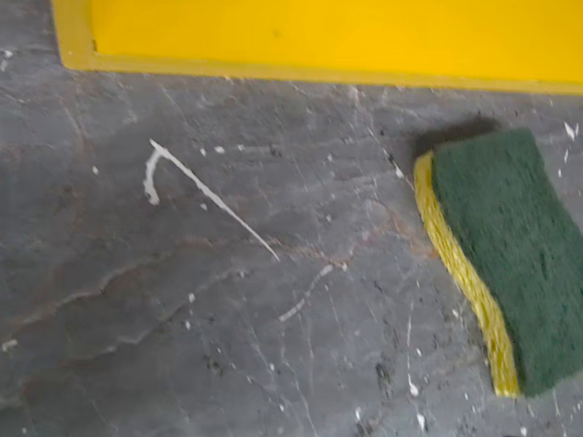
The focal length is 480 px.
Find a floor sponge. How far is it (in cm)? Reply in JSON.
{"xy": [521, 262], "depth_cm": 21.7}
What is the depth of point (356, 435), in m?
0.20
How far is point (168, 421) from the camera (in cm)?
17.4
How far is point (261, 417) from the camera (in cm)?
18.5
